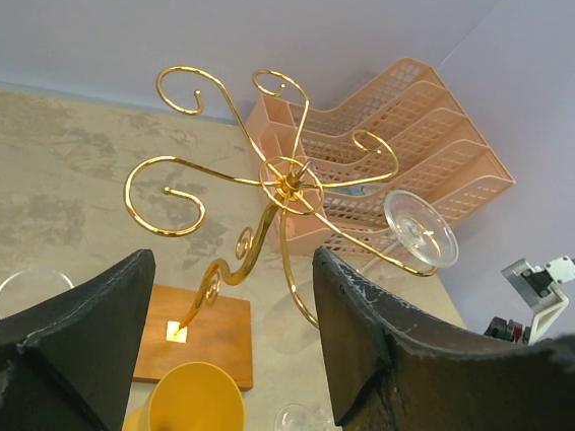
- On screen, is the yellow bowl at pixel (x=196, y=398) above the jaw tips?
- no
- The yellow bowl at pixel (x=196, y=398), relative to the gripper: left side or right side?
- left
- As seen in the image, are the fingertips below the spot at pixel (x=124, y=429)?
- no
